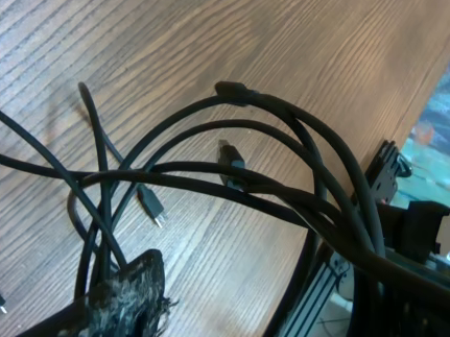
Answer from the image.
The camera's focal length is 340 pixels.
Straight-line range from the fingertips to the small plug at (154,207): 251 millimetres.
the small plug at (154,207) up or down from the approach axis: Down.
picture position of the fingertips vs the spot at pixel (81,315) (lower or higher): Higher.
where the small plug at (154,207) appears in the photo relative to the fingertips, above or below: Above.
